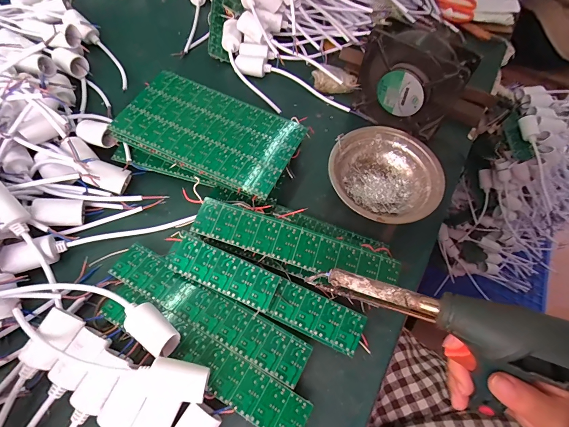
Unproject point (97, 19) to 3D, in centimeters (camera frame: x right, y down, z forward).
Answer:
(-30.6, -31.8, 52.8)

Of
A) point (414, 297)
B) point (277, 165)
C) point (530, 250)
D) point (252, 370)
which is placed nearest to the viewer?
point (414, 297)

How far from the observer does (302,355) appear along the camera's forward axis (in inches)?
11.31

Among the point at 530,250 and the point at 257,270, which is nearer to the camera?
the point at 257,270

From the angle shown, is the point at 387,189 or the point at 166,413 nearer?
the point at 166,413

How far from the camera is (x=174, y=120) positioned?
14.88 inches

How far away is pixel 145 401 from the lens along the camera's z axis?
9.85 inches

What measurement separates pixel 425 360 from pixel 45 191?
489 mm

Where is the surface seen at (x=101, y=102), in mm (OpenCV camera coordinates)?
(-251, -153, 443)

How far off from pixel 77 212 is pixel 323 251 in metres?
0.260

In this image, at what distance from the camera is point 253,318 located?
0.985 ft

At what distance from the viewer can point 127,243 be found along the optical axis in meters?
0.345

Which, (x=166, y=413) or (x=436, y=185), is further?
(x=436, y=185)

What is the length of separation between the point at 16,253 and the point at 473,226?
85.0 cm

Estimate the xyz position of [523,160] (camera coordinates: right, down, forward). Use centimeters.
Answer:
(46.9, -10.5, 63.1)

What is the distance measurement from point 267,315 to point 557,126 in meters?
0.692

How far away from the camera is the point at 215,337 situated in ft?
0.949

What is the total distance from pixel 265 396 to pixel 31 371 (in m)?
0.190

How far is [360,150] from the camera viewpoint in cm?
40.6

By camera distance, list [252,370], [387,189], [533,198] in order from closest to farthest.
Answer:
[252,370] < [387,189] < [533,198]

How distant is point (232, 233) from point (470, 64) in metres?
0.320

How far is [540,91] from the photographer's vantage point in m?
0.627

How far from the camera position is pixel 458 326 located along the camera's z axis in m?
0.224
